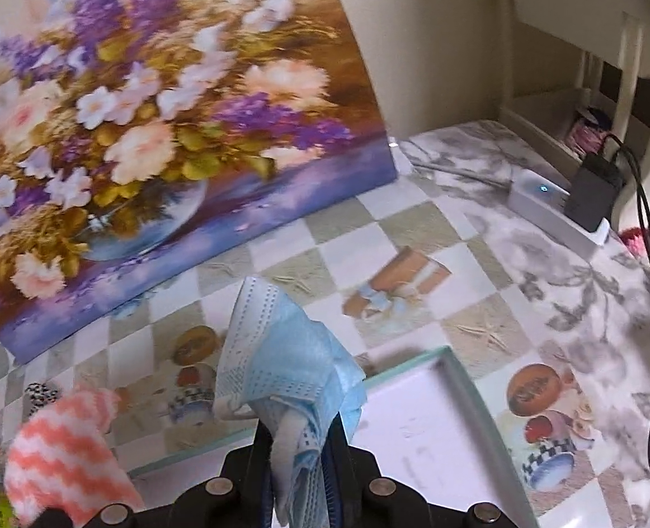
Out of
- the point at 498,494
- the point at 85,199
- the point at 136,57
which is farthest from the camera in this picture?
the point at 85,199

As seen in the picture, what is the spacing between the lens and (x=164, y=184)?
0.322 metres

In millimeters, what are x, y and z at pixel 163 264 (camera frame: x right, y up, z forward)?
(-184, 4, 364)

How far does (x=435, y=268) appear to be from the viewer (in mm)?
309

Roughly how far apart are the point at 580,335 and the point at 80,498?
1.224ft

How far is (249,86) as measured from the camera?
0.299m

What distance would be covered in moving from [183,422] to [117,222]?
22.3 centimetres

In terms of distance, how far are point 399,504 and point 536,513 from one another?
0.218 metres

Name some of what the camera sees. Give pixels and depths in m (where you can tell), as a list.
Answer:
- tray (450,410): 0.229 m
- light blue mask (282,360)
- sock (64,456): 0.104 m

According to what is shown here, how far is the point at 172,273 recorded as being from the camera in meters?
0.374

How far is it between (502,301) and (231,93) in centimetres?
31.5

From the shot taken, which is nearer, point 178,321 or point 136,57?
point 136,57

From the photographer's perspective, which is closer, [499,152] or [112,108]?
[112,108]

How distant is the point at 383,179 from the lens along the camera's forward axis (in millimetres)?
386

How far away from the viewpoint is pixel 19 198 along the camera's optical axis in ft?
0.872

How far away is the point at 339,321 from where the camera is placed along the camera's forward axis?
0.296m

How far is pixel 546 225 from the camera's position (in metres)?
0.309

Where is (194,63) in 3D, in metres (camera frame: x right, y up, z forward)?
(-0.115, 0.199, 0.272)
